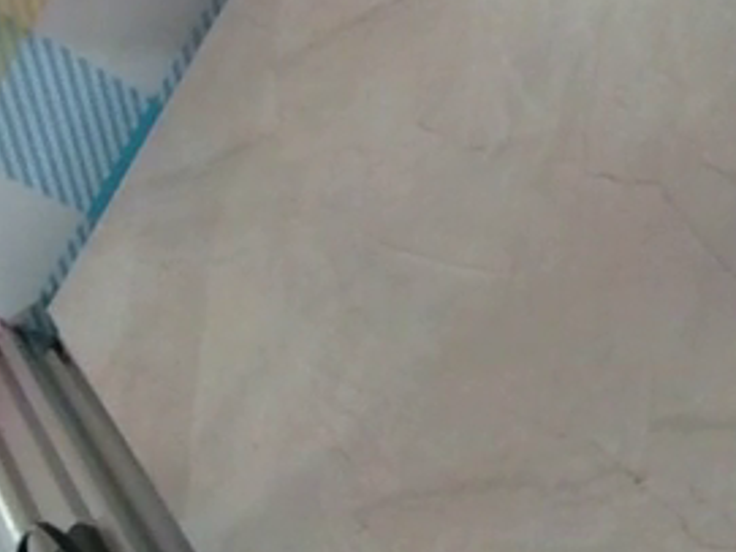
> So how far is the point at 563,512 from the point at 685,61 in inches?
6.4 in.
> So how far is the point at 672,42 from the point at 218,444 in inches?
10.3 in.
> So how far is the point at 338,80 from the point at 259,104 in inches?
2.5 in.
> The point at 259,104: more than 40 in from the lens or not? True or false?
False.
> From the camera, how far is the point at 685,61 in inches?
14.8 in.
